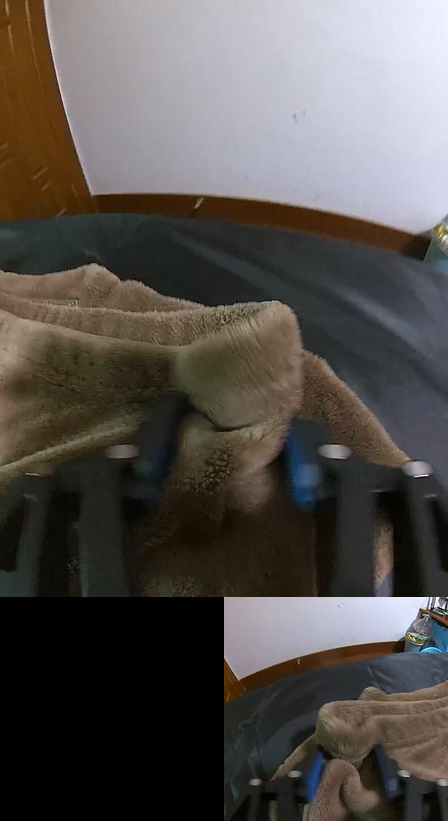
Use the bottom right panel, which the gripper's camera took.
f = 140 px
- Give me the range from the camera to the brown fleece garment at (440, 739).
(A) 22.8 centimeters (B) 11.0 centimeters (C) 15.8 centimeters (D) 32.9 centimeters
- B
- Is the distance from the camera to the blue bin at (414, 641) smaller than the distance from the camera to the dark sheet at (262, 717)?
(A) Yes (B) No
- B
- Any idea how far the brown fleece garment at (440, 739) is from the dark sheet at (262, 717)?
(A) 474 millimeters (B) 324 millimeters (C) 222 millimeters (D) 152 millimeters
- C
